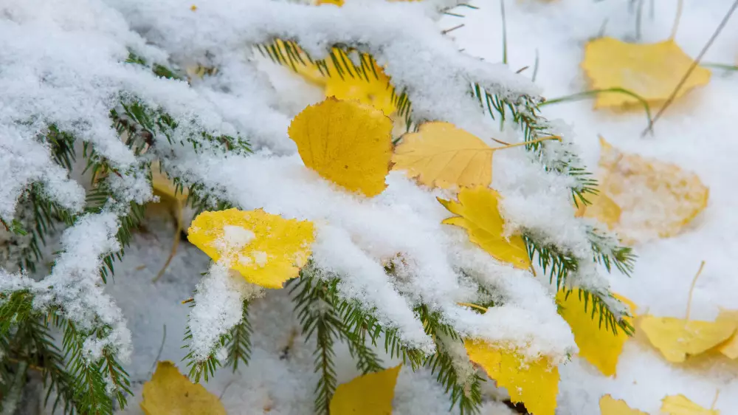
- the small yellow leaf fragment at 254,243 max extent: 0.042 metres
